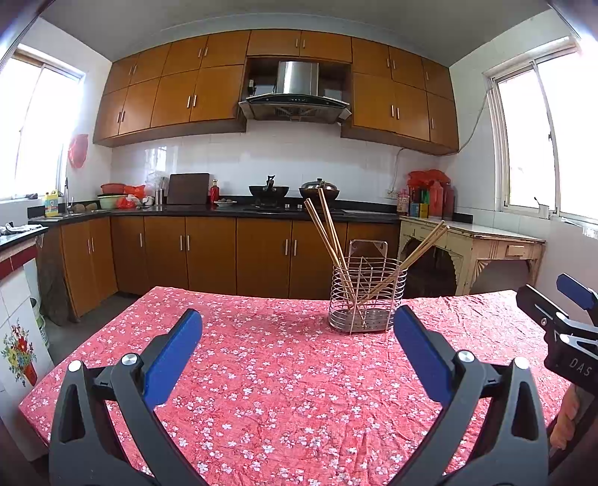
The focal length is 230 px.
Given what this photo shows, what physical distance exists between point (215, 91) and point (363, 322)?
1887 millimetres

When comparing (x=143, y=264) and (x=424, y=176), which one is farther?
(x=424, y=176)

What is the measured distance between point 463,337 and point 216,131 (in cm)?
215.9

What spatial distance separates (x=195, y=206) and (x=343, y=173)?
4.355 feet

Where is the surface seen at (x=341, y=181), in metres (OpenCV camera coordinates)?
(0.394, -0.562, 2.023)

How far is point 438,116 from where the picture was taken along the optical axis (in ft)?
5.215

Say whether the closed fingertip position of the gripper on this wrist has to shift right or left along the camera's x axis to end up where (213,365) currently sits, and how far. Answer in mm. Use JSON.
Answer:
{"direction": "left", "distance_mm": 124}

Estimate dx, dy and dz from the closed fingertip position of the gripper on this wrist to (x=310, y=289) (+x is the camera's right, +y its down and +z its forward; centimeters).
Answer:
(8.2, 29.0, 147.8)

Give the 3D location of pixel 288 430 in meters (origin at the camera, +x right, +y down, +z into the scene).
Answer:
(-0.011, 0.205, 0.190)

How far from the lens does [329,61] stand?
1.471m

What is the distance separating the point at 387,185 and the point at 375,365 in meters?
2.032

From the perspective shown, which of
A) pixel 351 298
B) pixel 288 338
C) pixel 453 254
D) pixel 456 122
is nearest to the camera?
pixel 288 338

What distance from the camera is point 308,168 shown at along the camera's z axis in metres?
1.986

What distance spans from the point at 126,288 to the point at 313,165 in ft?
6.458

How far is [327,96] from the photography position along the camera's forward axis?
186.0 centimetres

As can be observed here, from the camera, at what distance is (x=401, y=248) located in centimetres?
149.7

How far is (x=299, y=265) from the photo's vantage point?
156.7 cm

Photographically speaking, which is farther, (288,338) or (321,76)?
(321,76)

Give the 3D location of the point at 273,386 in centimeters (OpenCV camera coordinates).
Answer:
(-3.3, 19.0, 26.3)

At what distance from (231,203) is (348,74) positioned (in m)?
1.532

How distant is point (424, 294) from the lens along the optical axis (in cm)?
118.3

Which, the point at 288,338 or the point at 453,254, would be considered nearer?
the point at 288,338

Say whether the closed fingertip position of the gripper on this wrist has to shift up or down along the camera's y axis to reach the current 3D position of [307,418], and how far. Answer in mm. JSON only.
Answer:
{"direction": "down", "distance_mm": 168}

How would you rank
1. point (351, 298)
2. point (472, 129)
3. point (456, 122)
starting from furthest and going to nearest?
point (456, 122), point (472, 129), point (351, 298)

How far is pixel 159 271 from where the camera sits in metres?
1.515

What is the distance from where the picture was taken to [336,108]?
1.528m

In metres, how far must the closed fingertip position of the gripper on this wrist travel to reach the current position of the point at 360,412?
0.205
